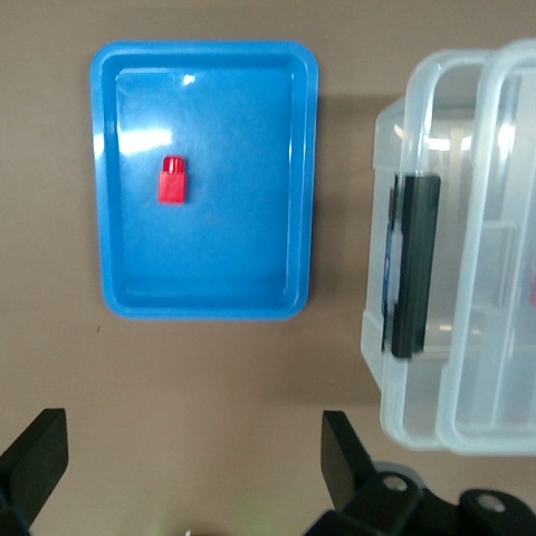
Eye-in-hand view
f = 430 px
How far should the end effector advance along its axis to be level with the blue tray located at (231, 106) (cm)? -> Estimated 38.3 cm.
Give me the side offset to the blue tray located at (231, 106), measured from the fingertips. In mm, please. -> Roughly 22 mm right.
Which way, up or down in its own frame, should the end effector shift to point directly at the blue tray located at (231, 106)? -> It's up.
